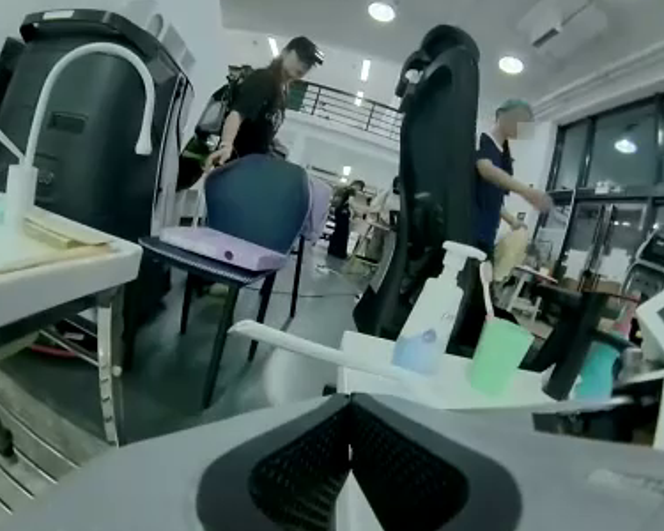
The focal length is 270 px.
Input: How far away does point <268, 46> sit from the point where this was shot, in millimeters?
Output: 5077 millimeters.
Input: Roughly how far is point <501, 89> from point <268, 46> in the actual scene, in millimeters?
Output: 5429 millimeters.
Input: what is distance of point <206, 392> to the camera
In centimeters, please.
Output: 71.5 centimeters.
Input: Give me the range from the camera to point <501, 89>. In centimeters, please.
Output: 475.2 centimeters.
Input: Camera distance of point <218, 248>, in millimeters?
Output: 666 millimeters.
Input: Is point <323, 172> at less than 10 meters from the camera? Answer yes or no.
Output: Yes.
